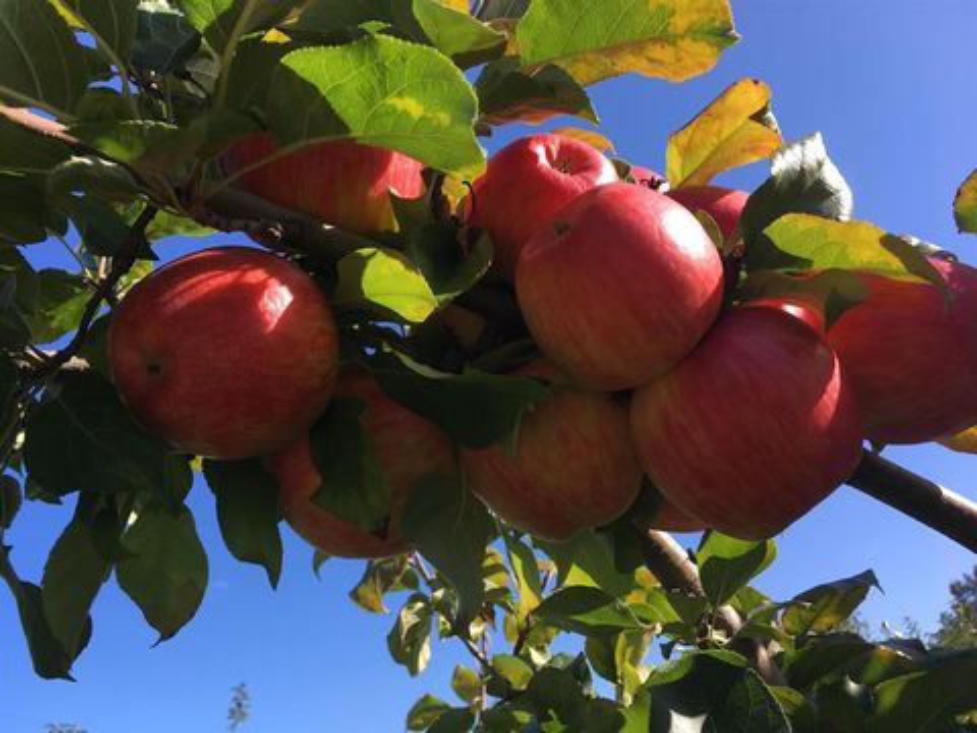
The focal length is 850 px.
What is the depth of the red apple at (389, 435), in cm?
32.3
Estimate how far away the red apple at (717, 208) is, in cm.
35.3
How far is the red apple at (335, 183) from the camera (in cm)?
32.7
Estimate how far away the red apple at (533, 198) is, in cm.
33.5
